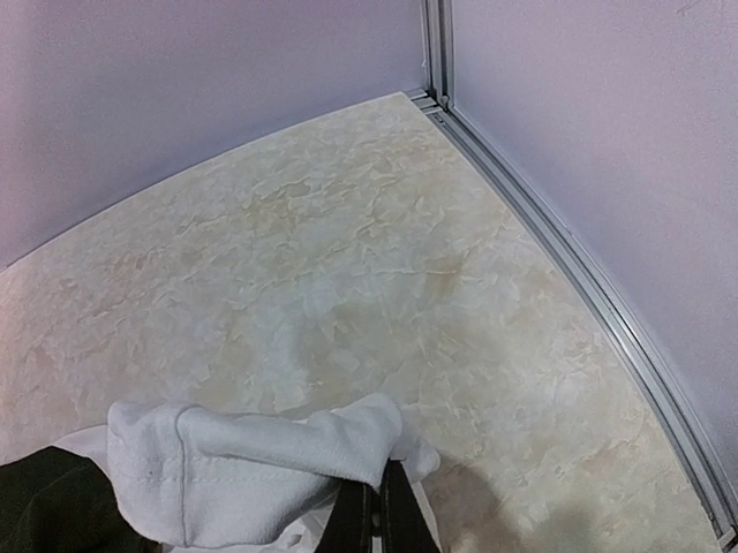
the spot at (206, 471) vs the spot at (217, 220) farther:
the spot at (217, 220)
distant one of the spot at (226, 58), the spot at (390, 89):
the spot at (390, 89)
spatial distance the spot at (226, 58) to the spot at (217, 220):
20.3 cm
